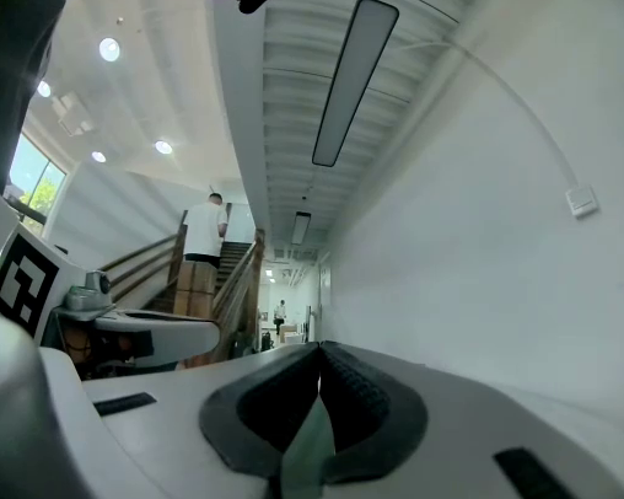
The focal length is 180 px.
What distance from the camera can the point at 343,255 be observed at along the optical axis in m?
2.965

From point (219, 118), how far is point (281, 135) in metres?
1.091

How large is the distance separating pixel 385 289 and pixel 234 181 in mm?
3328

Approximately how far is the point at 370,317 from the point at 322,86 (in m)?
2.144

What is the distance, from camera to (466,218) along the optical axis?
2.439ft

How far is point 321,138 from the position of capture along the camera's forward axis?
1351 millimetres

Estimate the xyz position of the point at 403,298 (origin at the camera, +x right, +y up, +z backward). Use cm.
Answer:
(65.8, -35.8, -122.8)

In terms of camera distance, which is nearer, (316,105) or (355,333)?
(316,105)

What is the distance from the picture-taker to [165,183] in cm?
307.6

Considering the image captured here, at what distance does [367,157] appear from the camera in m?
2.089

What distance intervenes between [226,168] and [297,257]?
2774 millimetres

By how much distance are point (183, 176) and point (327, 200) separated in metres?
2.898

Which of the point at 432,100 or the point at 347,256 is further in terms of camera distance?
the point at 347,256

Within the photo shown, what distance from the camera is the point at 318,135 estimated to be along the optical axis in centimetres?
132.8

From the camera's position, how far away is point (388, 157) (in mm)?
1671

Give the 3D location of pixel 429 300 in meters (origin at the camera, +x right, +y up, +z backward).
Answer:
(0.687, -0.308, -0.954)

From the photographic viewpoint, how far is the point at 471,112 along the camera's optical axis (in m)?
0.634

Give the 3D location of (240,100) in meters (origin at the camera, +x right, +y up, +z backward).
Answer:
(-0.627, 1.247, -1.250)

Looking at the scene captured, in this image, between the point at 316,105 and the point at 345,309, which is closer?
the point at 316,105

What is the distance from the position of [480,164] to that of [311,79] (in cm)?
139.5

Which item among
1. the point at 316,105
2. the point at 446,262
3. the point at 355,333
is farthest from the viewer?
the point at 355,333

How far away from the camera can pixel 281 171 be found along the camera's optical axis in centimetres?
243.6

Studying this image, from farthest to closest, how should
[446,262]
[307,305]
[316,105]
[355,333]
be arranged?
[307,305], [355,333], [316,105], [446,262]
